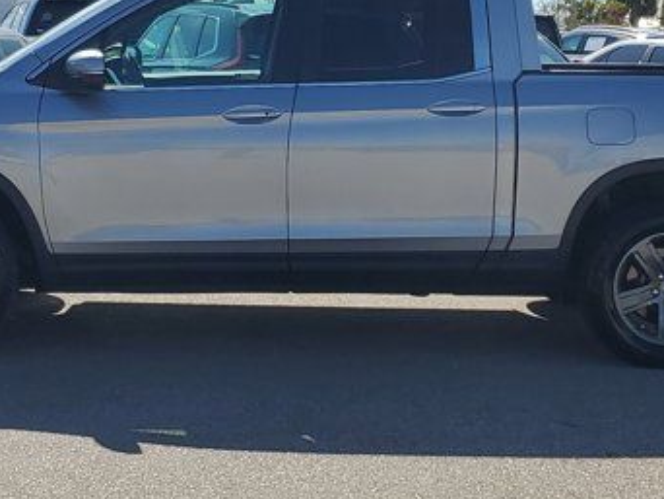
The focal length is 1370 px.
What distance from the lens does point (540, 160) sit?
6.52m

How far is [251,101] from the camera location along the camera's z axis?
6428 mm

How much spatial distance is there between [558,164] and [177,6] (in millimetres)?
1984

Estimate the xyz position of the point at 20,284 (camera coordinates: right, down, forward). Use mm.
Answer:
(-1526, 170, 6720)

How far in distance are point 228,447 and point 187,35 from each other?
2.18 m

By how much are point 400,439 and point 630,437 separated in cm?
96

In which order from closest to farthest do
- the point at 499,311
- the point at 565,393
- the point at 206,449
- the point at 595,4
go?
the point at 206,449, the point at 565,393, the point at 499,311, the point at 595,4

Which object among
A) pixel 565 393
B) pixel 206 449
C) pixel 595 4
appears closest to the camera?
pixel 206 449

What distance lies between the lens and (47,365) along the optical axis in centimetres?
661

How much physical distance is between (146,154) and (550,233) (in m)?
1.97

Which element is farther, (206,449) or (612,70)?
(612,70)

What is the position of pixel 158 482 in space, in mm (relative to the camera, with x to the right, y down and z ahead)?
(-630, 843, 5010)

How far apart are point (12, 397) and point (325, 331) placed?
78.5 inches

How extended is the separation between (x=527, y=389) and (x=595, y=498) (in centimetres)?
147

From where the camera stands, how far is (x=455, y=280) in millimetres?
6631

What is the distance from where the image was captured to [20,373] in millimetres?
6462

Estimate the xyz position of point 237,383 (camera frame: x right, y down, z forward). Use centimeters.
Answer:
(-44, 62, 637)

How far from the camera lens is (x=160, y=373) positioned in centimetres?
652

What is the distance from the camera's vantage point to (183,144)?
639cm

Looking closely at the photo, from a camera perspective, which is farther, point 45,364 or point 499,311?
point 499,311

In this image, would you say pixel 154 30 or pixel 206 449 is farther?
pixel 154 30

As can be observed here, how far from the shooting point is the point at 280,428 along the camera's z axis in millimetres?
5700

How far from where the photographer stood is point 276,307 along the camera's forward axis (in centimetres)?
806
